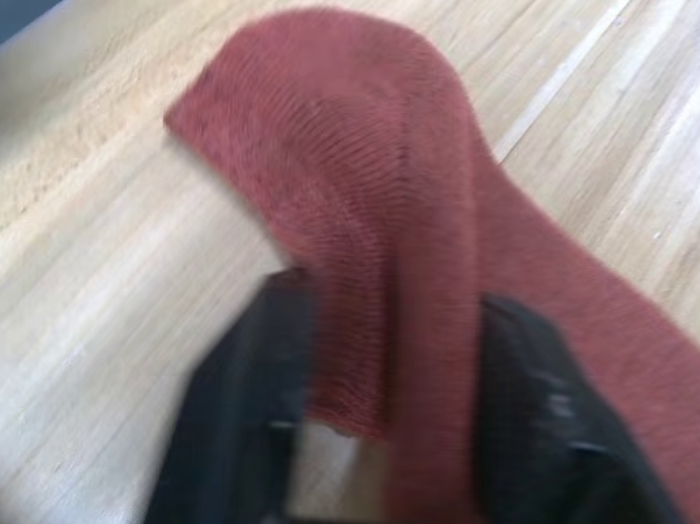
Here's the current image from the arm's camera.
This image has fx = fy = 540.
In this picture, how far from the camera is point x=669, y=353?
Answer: Around 4.2 in
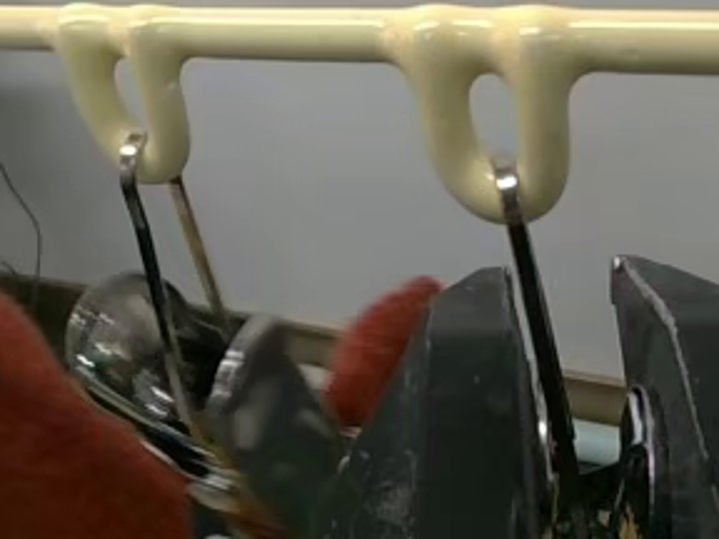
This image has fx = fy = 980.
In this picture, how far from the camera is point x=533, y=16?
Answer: Around 4.4 in
